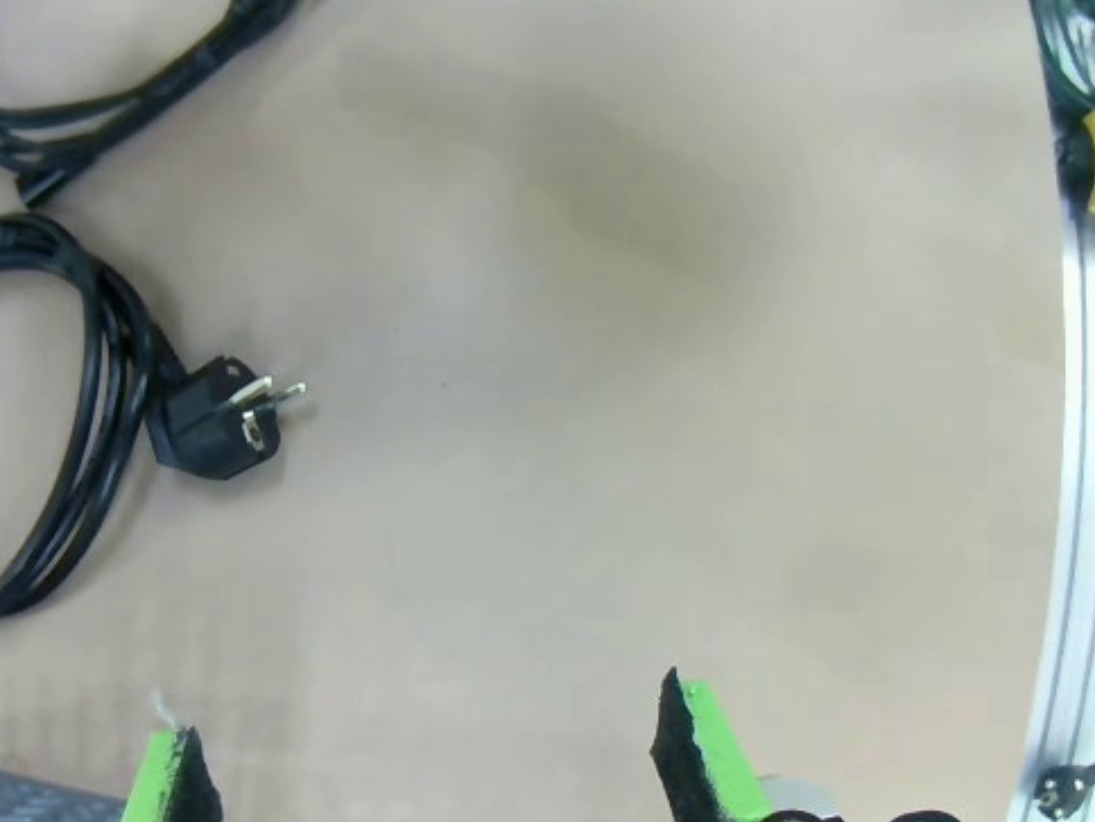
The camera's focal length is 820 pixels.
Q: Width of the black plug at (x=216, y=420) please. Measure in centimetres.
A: About 4.3 cm.
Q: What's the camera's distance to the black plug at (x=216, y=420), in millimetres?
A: Depth: 252 mm.
